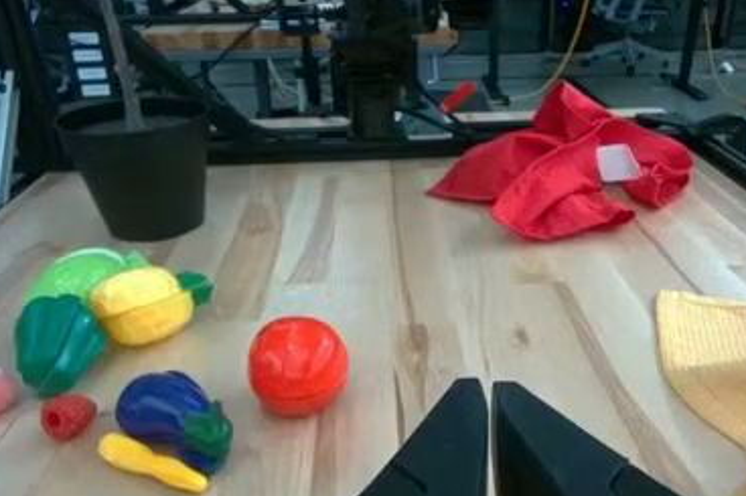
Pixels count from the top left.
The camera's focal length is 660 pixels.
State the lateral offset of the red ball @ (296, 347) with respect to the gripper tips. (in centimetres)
8.6 centimetres to the left, more or less.
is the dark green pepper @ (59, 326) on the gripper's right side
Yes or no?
no
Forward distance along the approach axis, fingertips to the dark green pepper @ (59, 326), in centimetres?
The dark green pepper @ (59, 326) is 24.3 centimetres ahead.
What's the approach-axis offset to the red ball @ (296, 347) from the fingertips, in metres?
Roughly 0.224 metres.
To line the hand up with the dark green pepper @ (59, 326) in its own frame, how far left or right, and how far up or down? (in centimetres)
The alignment correction needed for the dark green pepper @ (59, 326) in the tool frame is 22.3 centimetres to the left and 9.1 centimetres down.
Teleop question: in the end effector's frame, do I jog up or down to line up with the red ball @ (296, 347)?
To aim directly at the red ball @ (296, 347), the end effector must shift, in its own frame, down.
